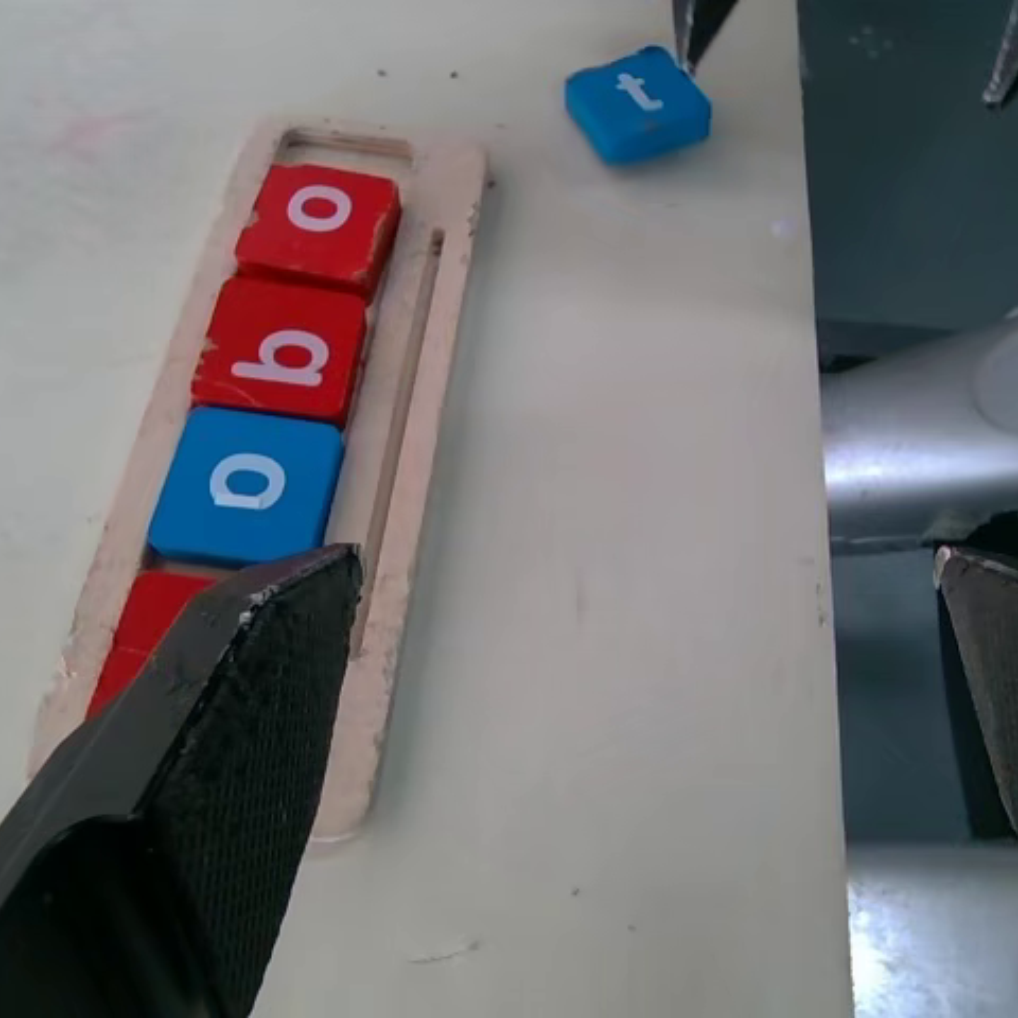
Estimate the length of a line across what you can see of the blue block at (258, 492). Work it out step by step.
Real size ≈ 3.1 cm
Endpoints: (168, 479), (329, 503)
Apparent size = √((329 - 168)² + (503 - 479)²) = 163 px
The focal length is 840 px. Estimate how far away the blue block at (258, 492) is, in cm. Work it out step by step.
Distance from the camera = focal length × real size / apparent size = 840 × 3.1 / 163 = 16.0 cm
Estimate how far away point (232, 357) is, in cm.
17.3
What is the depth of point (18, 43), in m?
0.214
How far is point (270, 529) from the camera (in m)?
0.159
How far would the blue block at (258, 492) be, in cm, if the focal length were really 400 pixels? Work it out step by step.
Distance from the camera = focal length × real size / apparent size = 400 × 3.1 / 163 = 7.6 cm
